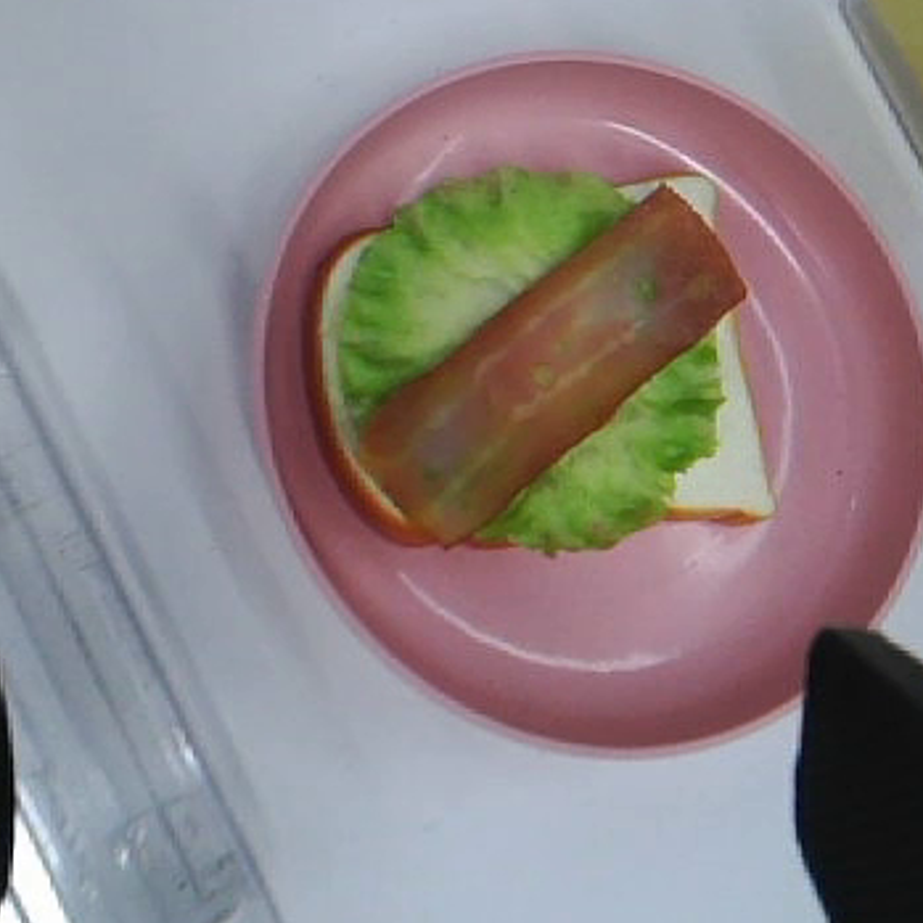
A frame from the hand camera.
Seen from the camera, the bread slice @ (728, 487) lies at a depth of 39.1 centimeters.
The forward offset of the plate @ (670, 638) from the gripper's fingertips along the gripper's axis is 24.2 centimeters.
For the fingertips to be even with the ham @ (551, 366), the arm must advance 25.0 centimeters.
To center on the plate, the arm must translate right.
